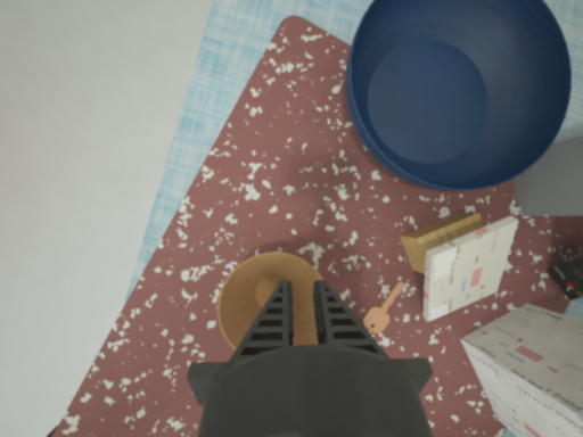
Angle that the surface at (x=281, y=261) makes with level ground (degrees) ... 62°
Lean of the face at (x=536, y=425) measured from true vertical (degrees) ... 0°
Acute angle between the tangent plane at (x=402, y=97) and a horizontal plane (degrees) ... 0°
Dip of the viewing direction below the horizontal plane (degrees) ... 86°
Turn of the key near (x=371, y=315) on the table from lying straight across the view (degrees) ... 53°
